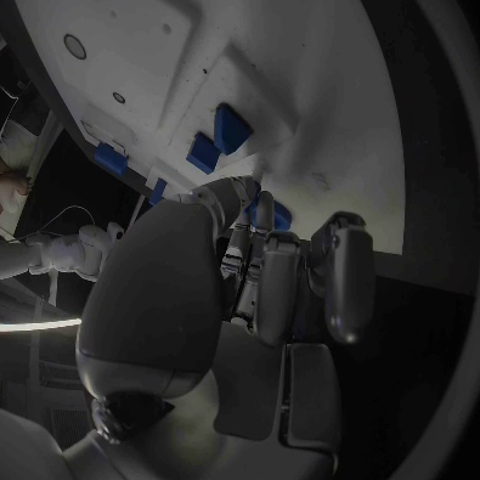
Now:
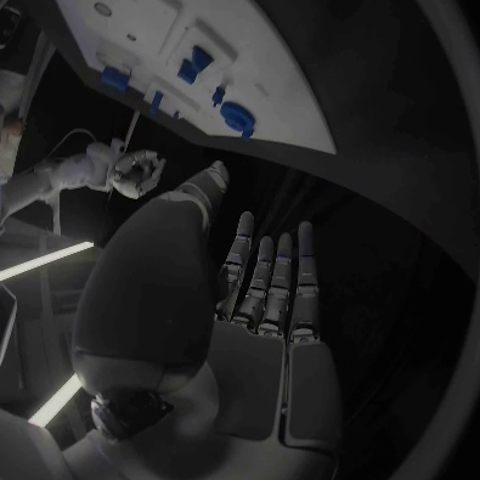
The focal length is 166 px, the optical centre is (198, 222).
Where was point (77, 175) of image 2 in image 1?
[65, 260]
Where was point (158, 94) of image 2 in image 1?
[161, 181]
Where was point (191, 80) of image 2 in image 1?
[208, 168]
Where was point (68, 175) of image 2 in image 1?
[57, 257]
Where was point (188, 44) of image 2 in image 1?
[209, 102]
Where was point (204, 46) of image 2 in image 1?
[239, 105]
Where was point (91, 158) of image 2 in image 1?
[83, 243]
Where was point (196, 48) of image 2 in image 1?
[223, 108]
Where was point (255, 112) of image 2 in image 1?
[296, 211]
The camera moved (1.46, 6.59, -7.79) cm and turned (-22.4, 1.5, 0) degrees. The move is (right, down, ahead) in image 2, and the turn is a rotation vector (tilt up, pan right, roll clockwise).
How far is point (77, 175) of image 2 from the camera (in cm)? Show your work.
Same point in image 1: (65, 260)
Lens distortion: too large to triangulate
Estimated depth: about 43.0 cm
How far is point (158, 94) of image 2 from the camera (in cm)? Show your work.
Same point in image 1: (161, 181)
Lens distortion: too large to triangulate
Estimated depth: about 29.2 cm
